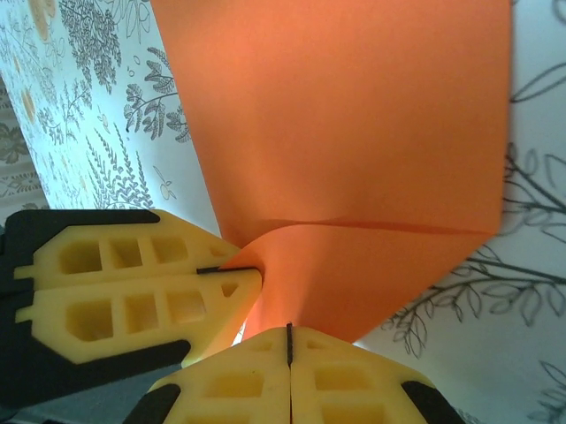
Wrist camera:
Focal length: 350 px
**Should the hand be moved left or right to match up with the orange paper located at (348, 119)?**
right

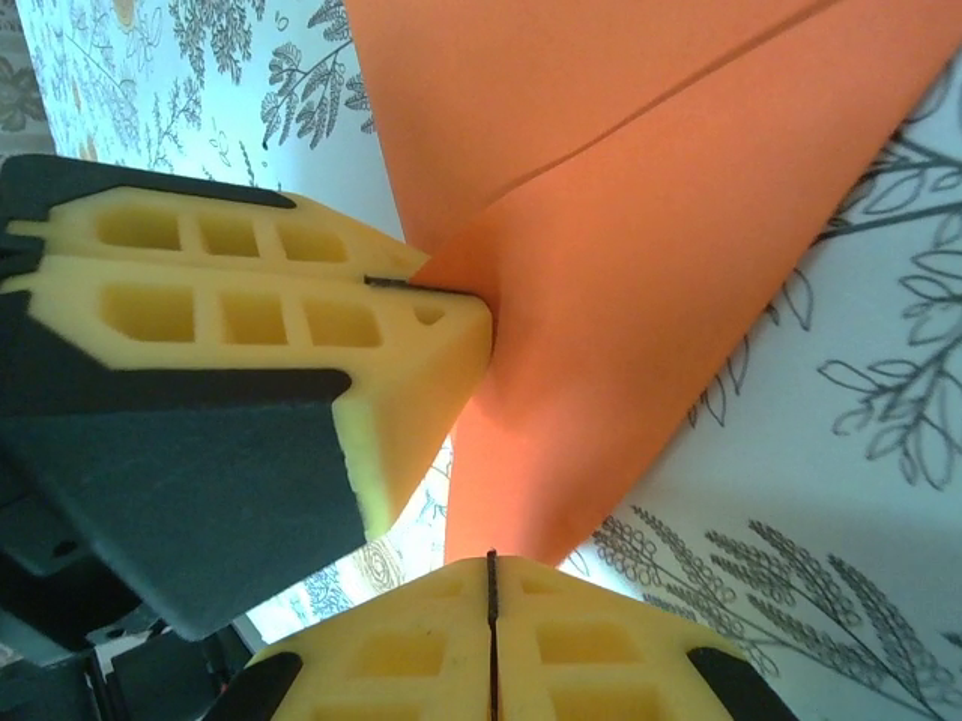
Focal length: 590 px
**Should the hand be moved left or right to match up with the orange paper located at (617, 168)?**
right

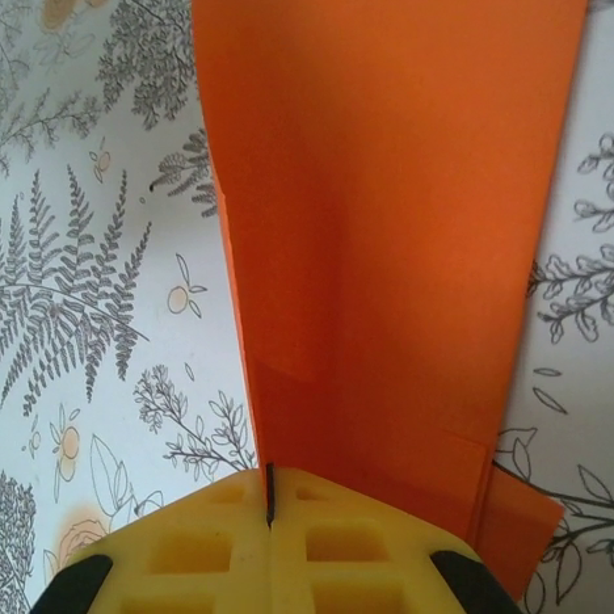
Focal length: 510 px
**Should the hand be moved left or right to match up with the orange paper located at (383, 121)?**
right

